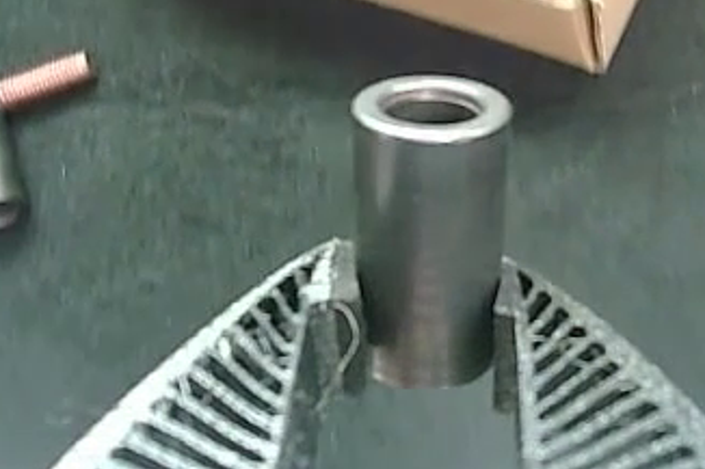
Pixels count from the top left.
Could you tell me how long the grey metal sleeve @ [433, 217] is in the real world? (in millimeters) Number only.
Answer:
40
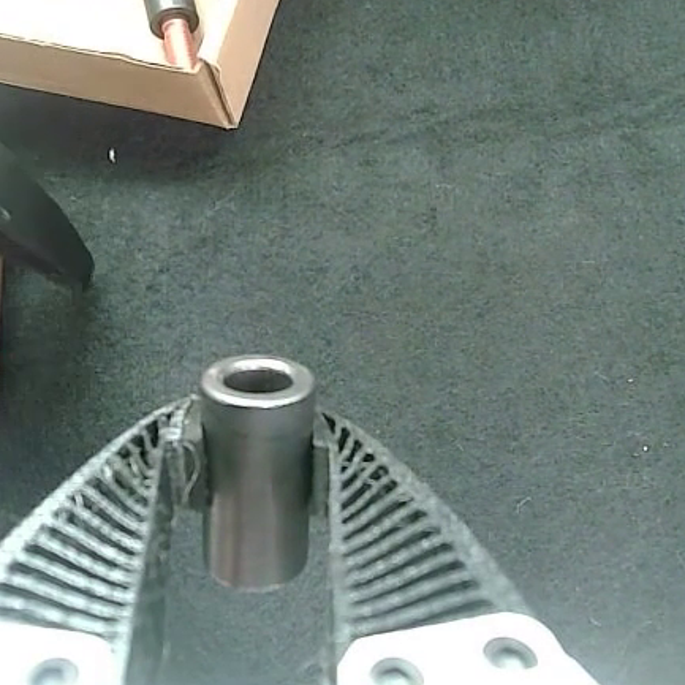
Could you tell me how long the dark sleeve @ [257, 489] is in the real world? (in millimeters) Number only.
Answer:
42
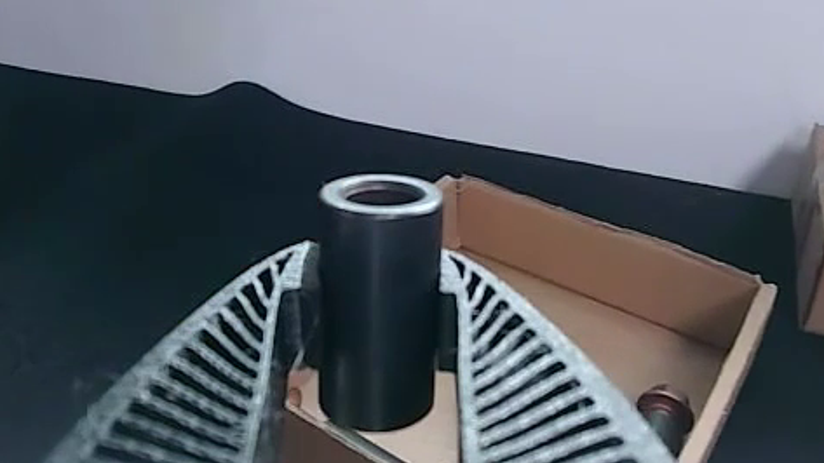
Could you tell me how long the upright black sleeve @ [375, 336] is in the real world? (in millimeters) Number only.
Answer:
41
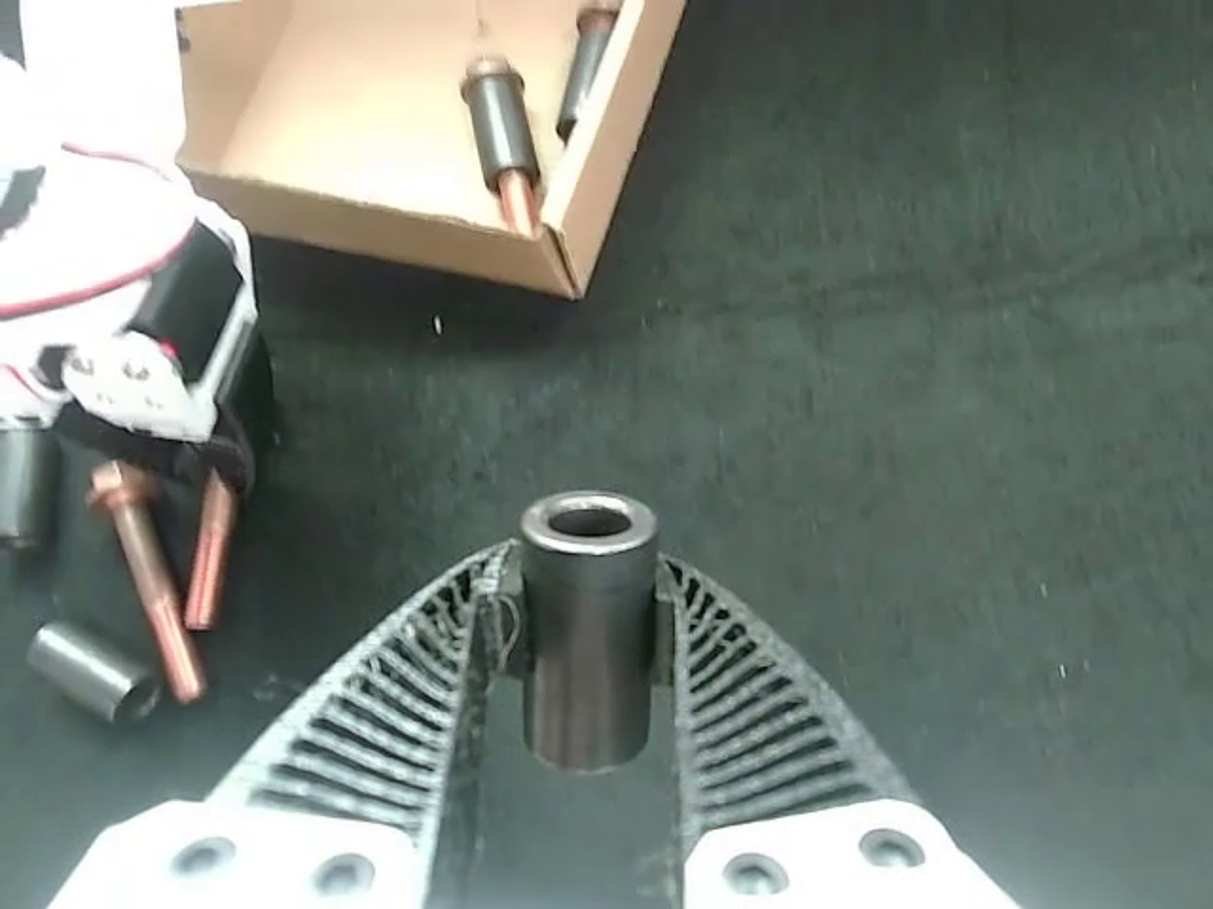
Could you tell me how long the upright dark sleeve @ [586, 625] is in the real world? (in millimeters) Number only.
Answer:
42
